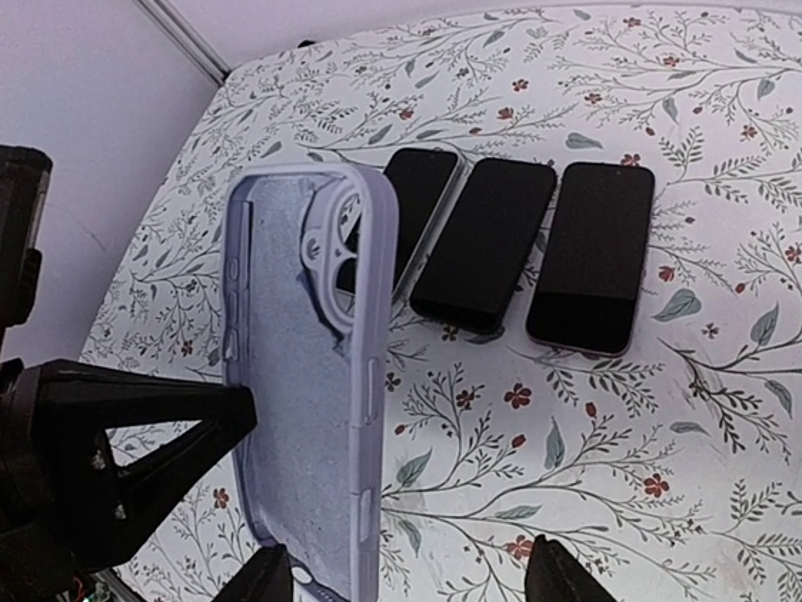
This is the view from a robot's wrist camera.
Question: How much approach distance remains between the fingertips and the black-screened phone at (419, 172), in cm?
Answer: The black-screened phone at (419, 172): 35.7 centimeters.

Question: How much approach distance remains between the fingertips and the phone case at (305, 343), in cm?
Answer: The phone case at (305, 343): 6.7 centimeters.

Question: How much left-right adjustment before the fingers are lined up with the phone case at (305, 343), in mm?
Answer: It's 30 millimeters to the left.

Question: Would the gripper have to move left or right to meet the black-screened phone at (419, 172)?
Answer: I'm going with right.

